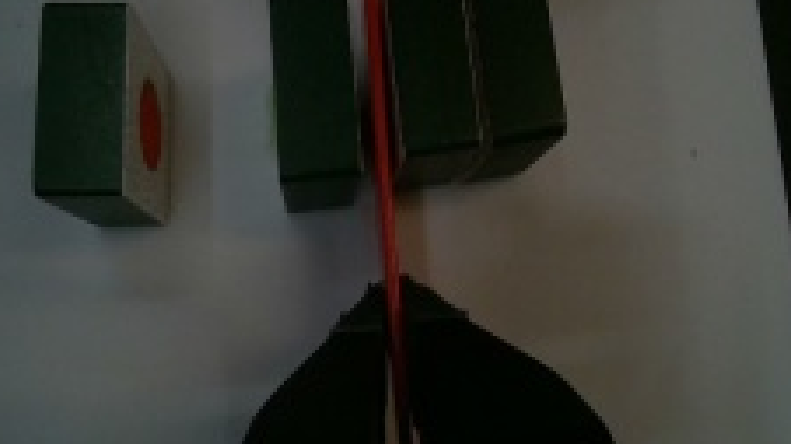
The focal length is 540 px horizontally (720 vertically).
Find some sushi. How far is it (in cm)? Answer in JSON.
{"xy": [463, 64], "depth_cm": 12.0}
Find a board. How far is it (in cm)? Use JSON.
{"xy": [145, 372], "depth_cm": 13.6}
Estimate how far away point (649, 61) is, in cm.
15.8
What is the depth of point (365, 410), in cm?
8.5
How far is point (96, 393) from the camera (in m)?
0.135
